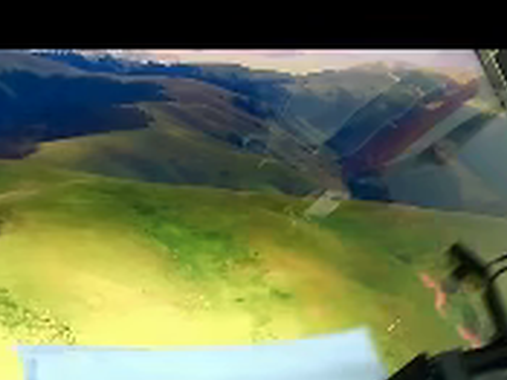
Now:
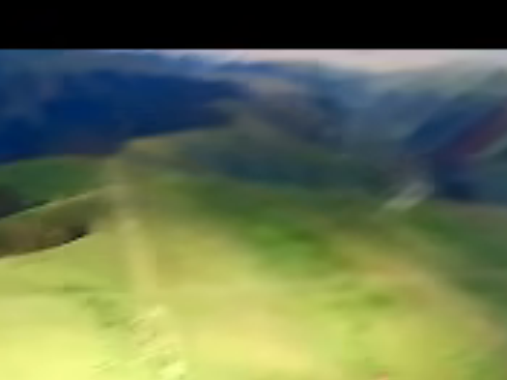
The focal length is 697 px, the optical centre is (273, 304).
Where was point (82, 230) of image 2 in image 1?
out of view
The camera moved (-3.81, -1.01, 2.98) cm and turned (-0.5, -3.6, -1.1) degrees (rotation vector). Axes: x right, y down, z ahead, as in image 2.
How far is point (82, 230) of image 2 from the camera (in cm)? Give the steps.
Match in image 1: out of view, so can't triangulate
Estimated depth ~ 48.9 cm
